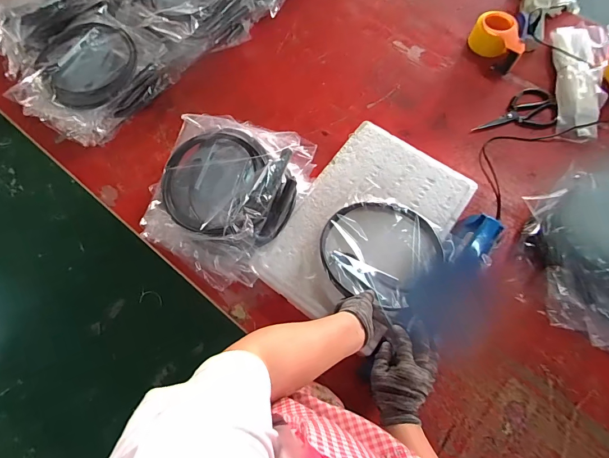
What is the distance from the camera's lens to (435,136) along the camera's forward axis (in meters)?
0.87

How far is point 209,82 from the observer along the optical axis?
906 millimetres

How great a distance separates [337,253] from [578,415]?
19.21 inches

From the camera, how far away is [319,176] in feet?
2.50

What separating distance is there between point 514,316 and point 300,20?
2.949ft

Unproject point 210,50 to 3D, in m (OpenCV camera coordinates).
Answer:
(-0.243, -0.461, 0.895)

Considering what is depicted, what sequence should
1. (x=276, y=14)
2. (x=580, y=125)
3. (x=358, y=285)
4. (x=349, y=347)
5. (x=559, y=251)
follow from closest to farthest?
1. (x=349, y=347)
2. (x=358, y=285)
3. (x=559, y=251)
4. (x=580, y=125)
5. (x=276, y=14)

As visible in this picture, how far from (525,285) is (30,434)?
1578mm

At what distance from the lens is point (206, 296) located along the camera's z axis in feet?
2.35

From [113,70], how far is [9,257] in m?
1.11

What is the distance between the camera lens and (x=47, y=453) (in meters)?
1.21

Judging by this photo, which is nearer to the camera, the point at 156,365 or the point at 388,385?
the point at 388,385

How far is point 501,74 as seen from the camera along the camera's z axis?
0.93m

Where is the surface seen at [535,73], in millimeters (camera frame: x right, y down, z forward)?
(580, -393, 924)

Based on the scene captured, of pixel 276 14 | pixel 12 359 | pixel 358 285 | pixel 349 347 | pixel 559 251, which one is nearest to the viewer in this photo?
pixel 349 347

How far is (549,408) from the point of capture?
65.1 cm

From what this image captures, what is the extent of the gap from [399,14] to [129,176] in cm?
84.6

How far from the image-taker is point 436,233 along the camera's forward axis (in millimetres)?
700

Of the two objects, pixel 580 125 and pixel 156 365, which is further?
pixel 156 365

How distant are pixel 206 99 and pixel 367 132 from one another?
41.3 centimetres

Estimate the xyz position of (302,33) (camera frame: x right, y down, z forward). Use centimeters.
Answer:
(-0.8, -54.4, 97.8)

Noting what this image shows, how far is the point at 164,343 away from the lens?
1.37 meters

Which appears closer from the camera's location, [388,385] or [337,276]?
[388,385]
